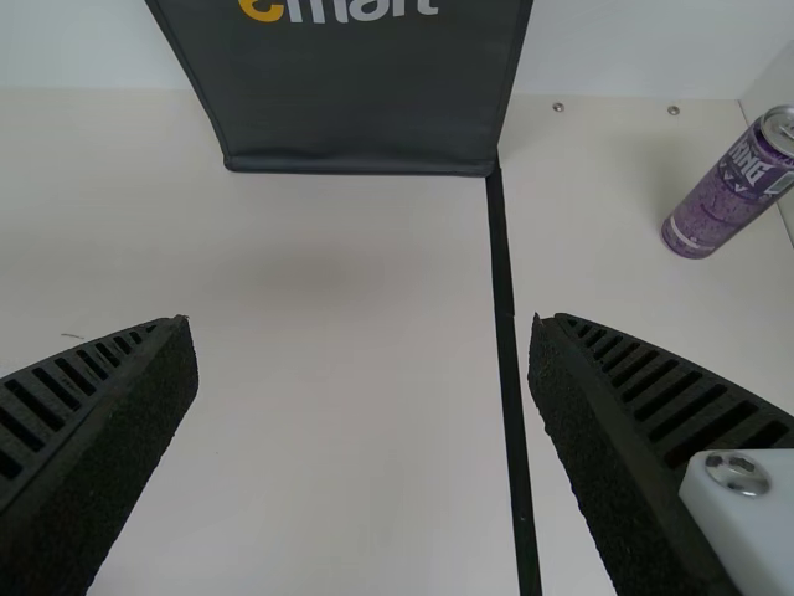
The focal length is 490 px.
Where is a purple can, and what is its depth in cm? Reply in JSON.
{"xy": [733, 186], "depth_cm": 40.6}
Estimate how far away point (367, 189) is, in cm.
53.2
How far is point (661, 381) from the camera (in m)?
0.083
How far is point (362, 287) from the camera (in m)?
0.481
